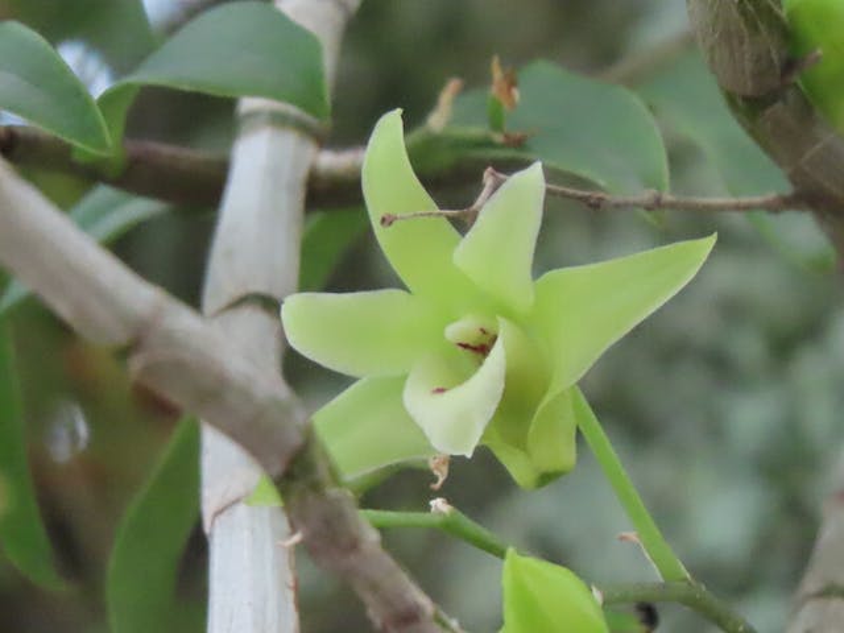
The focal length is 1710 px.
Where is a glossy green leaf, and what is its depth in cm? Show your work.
Position in the image: (580, 129)
Edge pixels: (470, 92), (667, 169)
Apparent span = √((667 - 470)² + (169 - 92)²) = 212 px
Physical span ≈ 1.9 cm
Distance = focal length · physical span / apparent span = 1710 · 1.9 / 212 = 15.3 cm
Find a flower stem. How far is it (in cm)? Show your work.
Position in the image: (628, 495)
Edge pixels: (575, 389), (677, 580)
Apparent span = √((677 - 575)² + (580 - 389)²) = 217 px
Physical span ≈ 1.4 cm
Distance = focal length · physical span / apparent span = 1710 · 1.4 / 217 = 11.0 cm
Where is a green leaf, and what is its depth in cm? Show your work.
Position in the image: (732, 154)
Edge pixels: (666, 67), (822, 268)
Apparent span = √((822 - 666)² + (268 - 67)²) = 254 px
Physical span ≈ 2.4 cm
Distance = focal length · physical span / apparent span = 1710 · 2.4 / 254 = 16.2 cm
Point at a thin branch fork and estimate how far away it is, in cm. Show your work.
Position in the image: (619, 199)
Edge pixels: (381, 219), (805, 199)
Apparent span = √((805 - 381)² + (219 - 199)²) = 424 px
Physical span ≈ 3.0 cm
Distance = focal length · physical span / apparent span = 1710 · 3.0 / 424 = 12.1 cm
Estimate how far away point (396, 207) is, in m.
0.110
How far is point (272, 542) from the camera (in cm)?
12.1
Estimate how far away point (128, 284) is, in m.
0.080
